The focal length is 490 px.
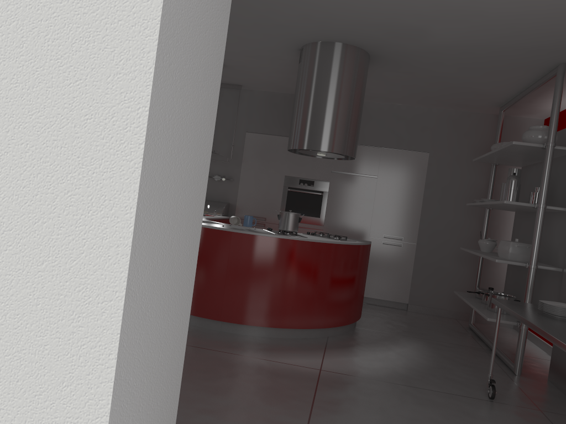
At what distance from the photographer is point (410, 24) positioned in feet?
11.9

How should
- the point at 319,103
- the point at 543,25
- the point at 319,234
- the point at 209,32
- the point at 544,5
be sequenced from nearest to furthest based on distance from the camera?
the point at 209,32, the point at 544,5, the point at 543,25, the point at 319,103, the point at 319,234

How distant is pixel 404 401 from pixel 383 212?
11.2ft

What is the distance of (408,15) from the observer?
348 centimetres

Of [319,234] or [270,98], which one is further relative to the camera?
[270,98]

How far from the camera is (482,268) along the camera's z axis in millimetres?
6119

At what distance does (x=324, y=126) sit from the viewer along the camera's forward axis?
14.0 feet

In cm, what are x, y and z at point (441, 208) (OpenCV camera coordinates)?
(201, -4, 619)

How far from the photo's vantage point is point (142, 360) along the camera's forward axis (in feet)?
2.50

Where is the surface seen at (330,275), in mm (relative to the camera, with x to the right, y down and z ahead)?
(421, 563, 4362)

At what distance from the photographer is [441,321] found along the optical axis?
5868 mm

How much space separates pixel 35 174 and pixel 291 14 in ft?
11.2

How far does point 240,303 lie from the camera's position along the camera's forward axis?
4127 millimetres

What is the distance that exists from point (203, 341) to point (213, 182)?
3.15m

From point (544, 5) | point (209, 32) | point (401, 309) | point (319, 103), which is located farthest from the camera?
point (401, 309)

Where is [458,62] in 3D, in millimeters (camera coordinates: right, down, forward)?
(1557, -1326, 4348)

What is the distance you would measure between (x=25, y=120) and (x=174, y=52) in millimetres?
233

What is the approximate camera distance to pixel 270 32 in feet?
13.8

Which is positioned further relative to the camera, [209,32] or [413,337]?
[413,337]

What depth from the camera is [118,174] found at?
2.20ft

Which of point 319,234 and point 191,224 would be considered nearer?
point 191,224

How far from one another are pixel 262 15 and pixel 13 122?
3477 millimetres

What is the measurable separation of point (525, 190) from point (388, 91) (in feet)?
6.20
